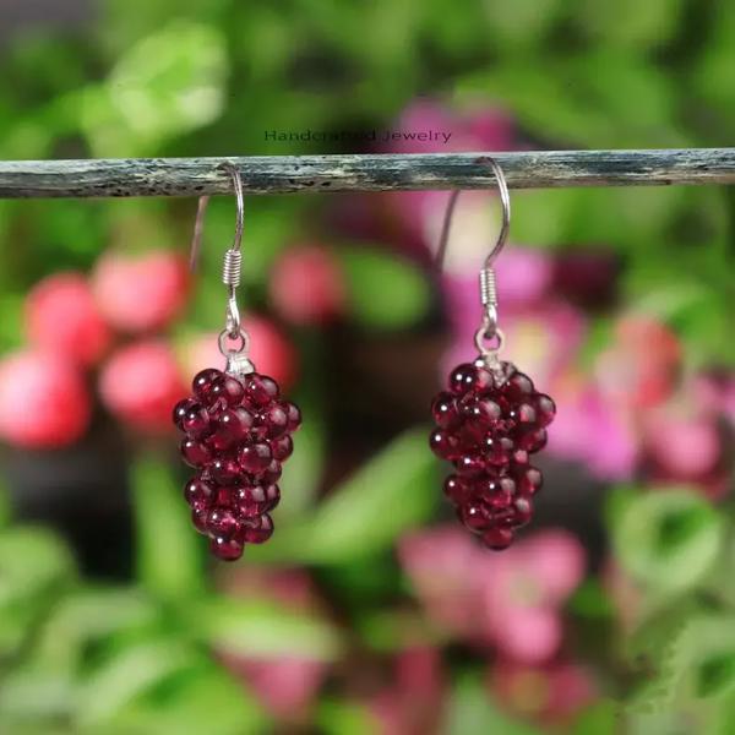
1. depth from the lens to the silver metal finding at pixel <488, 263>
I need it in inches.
7.0 in
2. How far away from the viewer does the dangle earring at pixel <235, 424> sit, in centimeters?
16.8 cm
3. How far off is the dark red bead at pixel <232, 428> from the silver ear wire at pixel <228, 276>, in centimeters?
1.6 cm
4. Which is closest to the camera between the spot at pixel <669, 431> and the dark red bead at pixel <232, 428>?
The dark red bead at pixel <232, 428>
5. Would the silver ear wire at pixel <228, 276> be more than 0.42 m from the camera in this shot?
No
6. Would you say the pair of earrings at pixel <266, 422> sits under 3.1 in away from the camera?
No
